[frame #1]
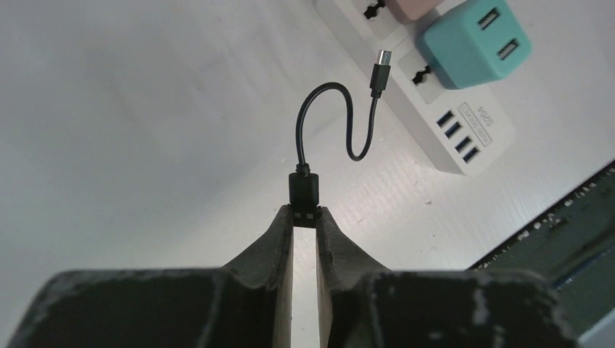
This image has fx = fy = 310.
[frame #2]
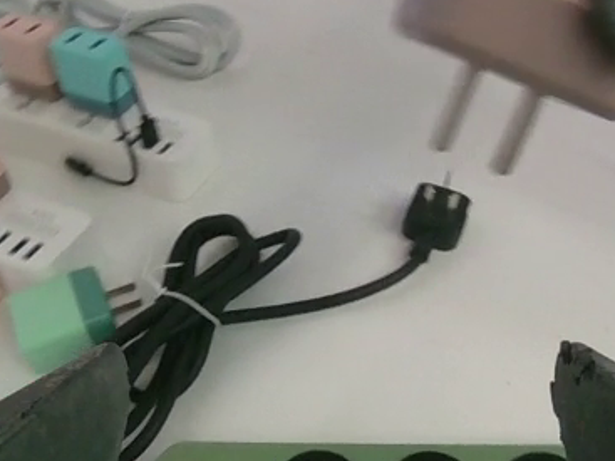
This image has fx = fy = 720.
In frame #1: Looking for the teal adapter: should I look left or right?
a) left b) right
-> b
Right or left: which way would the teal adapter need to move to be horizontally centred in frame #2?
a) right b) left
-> a
